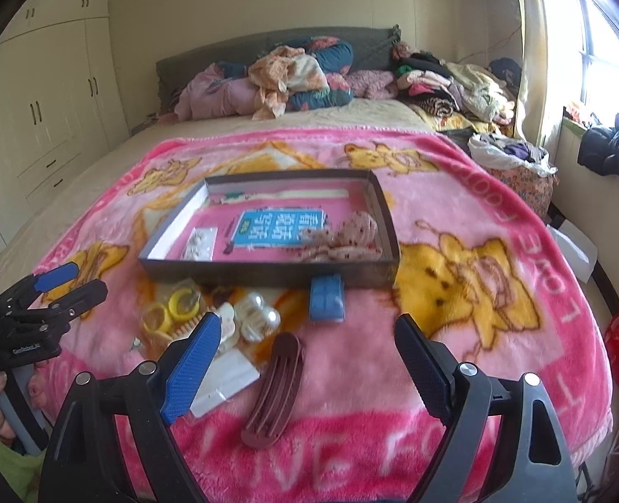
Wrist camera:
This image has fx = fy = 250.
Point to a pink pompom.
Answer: I'd need a view that shows the pink pompom, and this one doesn't.
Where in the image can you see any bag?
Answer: (174, 309)
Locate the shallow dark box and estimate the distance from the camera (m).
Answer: (268, 274), 0.251 m
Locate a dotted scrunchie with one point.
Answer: (342, 239)
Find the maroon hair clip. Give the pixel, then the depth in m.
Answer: (277, 387), 0.186 m
